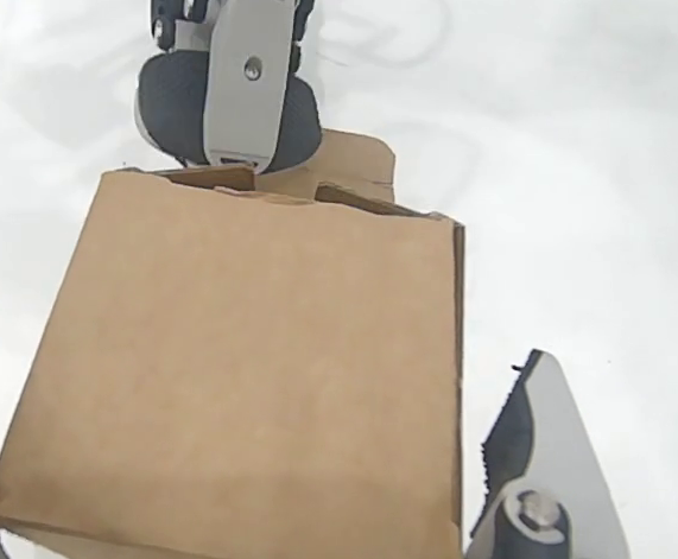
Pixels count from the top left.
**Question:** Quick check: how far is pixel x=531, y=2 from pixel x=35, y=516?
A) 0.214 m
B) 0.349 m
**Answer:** B

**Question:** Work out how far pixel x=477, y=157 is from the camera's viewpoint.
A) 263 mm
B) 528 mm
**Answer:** A

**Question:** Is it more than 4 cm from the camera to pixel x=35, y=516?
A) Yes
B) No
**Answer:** A

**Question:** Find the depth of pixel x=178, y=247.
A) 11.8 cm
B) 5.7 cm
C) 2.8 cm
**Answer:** A

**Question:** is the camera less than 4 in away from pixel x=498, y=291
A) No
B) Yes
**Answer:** A

